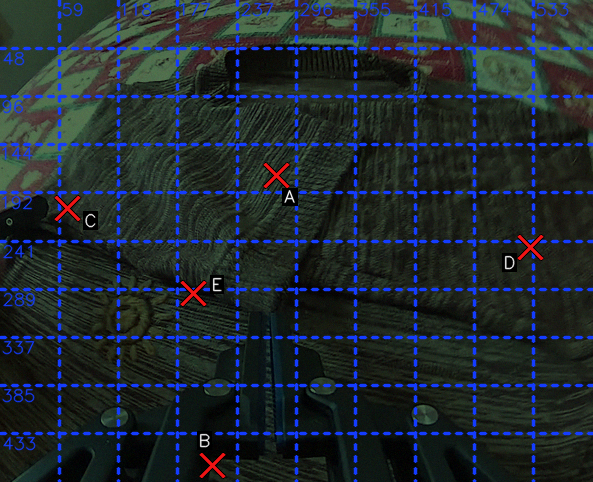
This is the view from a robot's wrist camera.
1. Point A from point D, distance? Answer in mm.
~147 millimetres.
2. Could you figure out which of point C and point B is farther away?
Point C.
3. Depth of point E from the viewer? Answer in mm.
~168 millimetres.
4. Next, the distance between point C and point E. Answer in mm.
~140 millimetres.
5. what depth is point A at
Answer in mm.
~188 millimetres.
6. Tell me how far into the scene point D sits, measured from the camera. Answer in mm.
~138 millimetres.
